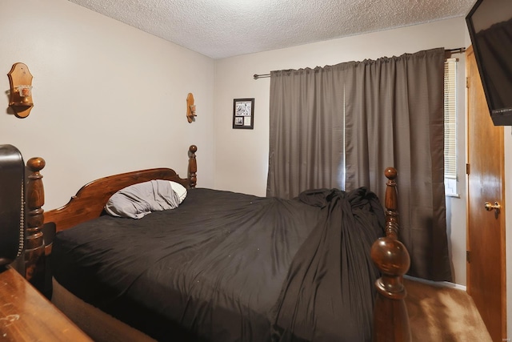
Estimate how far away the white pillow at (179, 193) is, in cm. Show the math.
Edge pixels: (168, 181), (181, 203)
True span ≈ 26.9 cm
Apparent span = √((181 − 168)² + (203 − 181)²) = 26 px
Focal length ≈ 260 px
Distance = focal length × true span / apparent span = 260 × 26.9 / 26 = 269.0 cm
